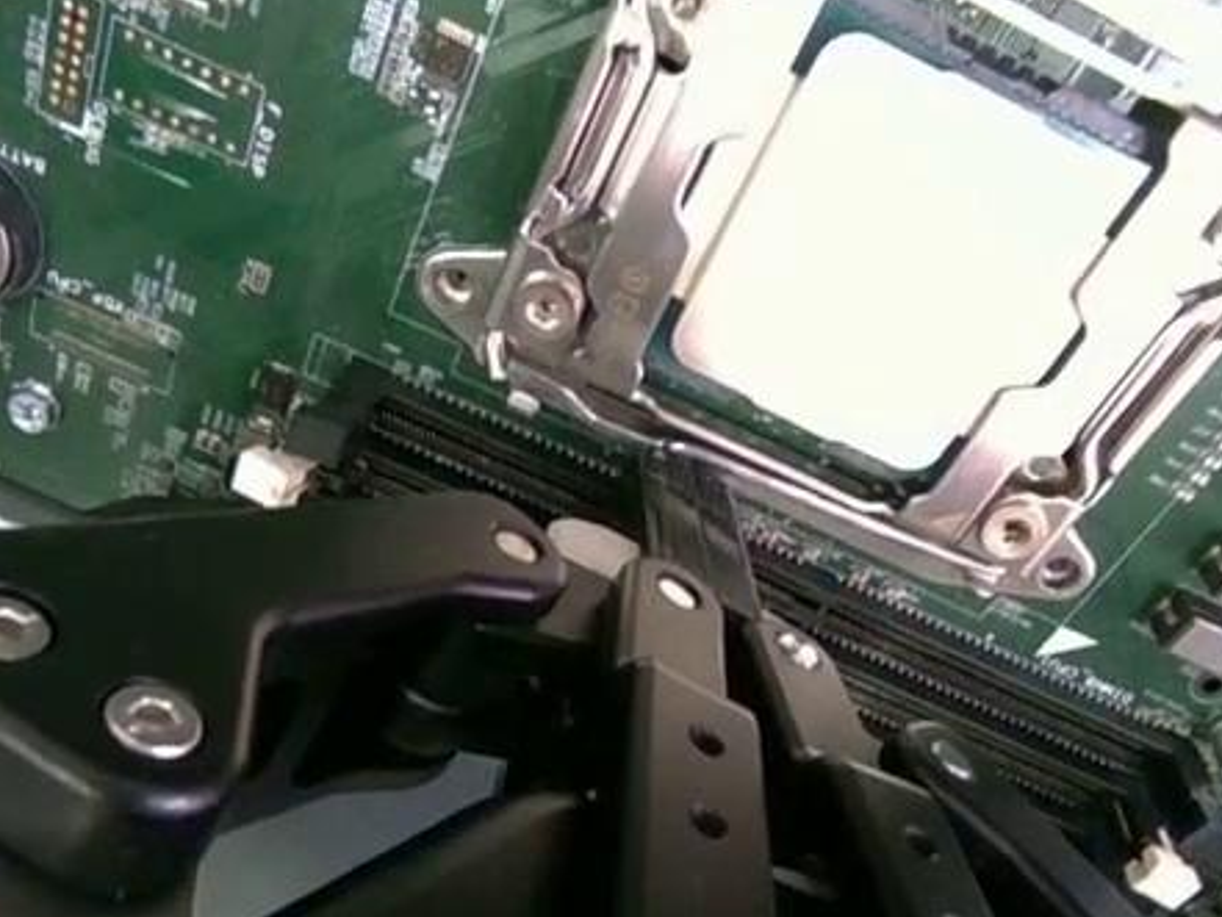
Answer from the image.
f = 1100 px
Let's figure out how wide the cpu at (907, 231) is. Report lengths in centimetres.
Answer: 4.3
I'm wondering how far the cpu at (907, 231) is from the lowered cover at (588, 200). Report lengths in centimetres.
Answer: 3.7
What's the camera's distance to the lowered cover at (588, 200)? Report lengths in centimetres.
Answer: 13.1
